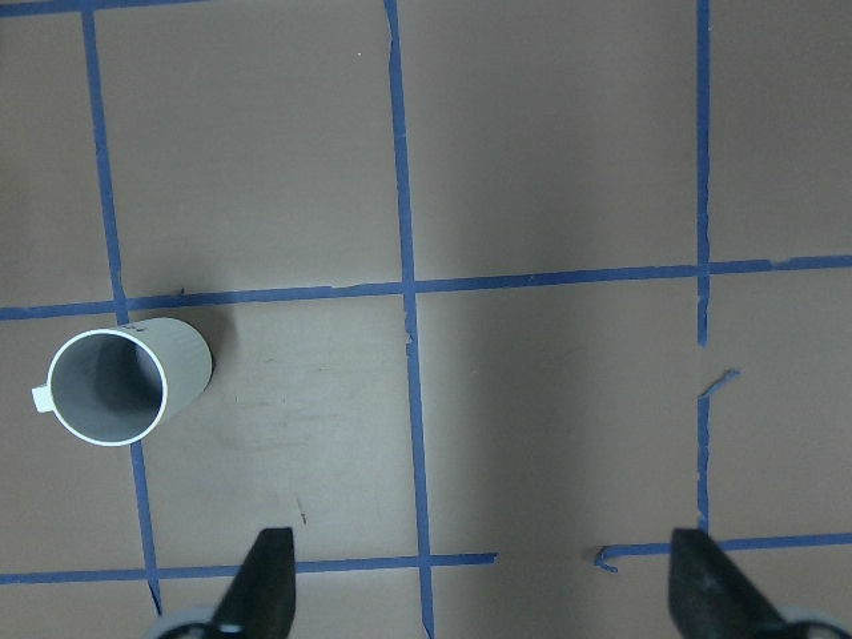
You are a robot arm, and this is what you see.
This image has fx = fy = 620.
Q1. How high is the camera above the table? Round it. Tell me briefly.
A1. It's 50 centimetres up.

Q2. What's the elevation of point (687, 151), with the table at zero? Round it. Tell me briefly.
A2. Its height is 0 centimetres.

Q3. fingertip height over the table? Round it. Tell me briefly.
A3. I'd estimate 35 centimetres.

